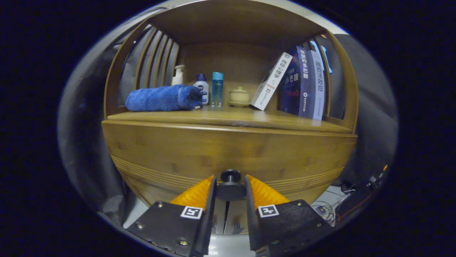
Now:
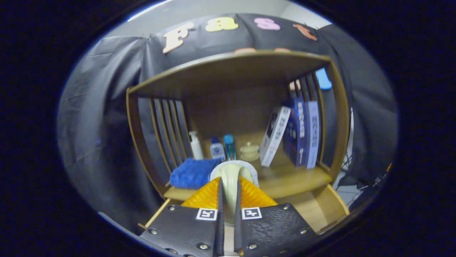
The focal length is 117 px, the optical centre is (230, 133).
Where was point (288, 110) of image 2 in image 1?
[290, 56]
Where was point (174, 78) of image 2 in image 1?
[194, 8]
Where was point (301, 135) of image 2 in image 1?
[304, 77]
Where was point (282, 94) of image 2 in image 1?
hidden
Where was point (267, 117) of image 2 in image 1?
[264, 73]
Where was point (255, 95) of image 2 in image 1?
[256, 51]
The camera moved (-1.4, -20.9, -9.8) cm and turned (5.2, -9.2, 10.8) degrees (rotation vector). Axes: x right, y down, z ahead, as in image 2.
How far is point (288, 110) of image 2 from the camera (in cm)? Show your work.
Same point in image 1: (290, 56)
Lens distortion: too large to triangulate
Depth by eye ≈ 35.2 cm
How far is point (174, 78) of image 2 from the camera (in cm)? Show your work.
Same point in image 1: (194, 8)
Lens distortion: too large to triangulate
Depth by eye ≈ 23.8 cm
